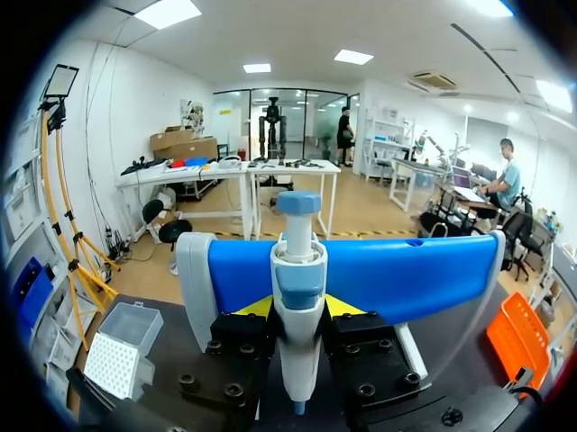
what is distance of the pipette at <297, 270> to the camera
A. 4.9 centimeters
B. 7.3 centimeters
B.
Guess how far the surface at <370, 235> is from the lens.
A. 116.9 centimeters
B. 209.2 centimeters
B.
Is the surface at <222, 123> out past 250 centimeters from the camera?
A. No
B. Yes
B.
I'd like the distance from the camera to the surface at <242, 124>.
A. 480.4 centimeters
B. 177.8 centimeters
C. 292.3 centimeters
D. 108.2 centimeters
A.
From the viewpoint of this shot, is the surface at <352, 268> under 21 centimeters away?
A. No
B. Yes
B.
